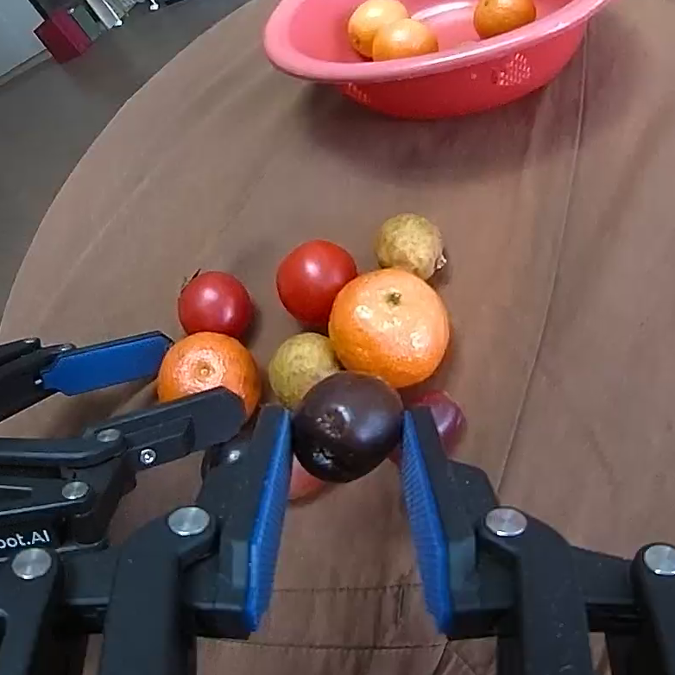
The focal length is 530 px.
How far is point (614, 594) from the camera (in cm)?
6.3
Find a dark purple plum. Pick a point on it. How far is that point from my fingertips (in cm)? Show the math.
Where the fingertips would meet: at (348, 433), depth ≈ 12.9 cm
Dark purple plum: at (349, 437), depth ≈ 11.2 cm
Forward = object depth − fingertip depth = 11.2 − 12.9 = -1.7 cm
Right of the fingertips ≈ 0.0 cm
Down from the fingertips ≈ -0.4 cm
Total distance = √(forward² + right² + down²) = √((-1.7)² + 0.0² + (-0.4)²) = 1.7 cm
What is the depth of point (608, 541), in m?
0.126
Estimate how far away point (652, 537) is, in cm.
12.1
